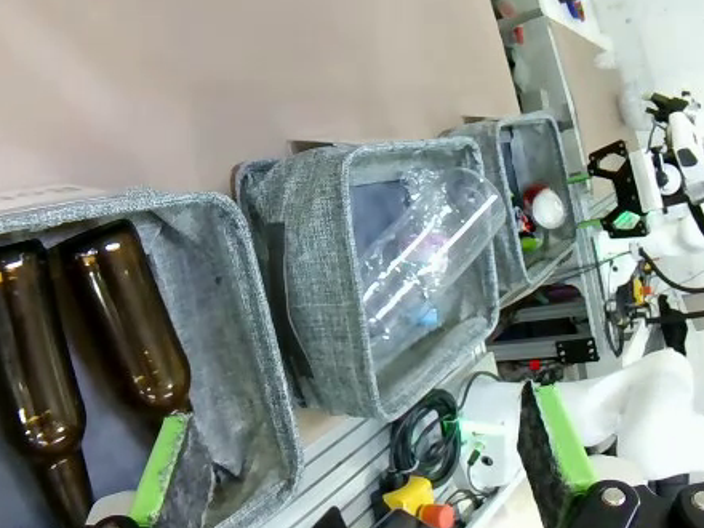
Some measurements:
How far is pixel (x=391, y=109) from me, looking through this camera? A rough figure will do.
The depth is 27 inches.
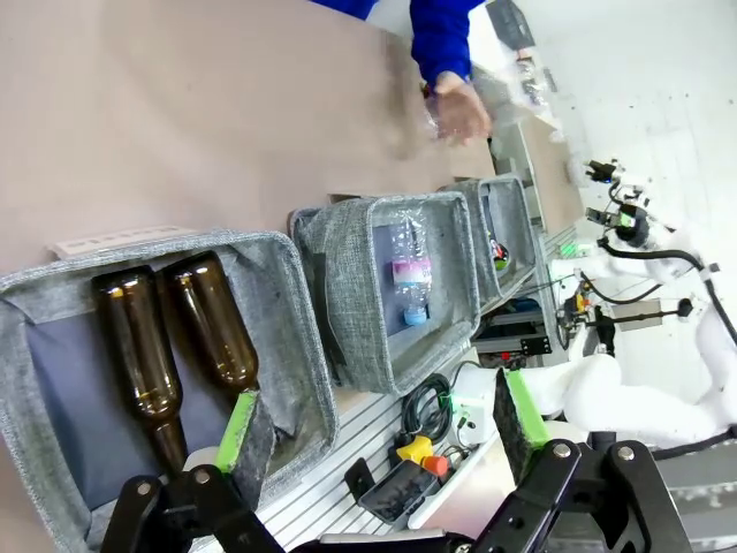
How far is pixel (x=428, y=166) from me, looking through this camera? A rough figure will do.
The depth is 30 inches.
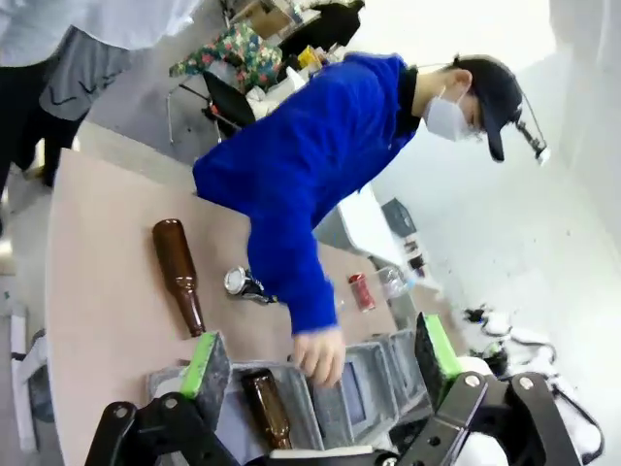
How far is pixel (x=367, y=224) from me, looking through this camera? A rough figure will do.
The depth is 66 inches.
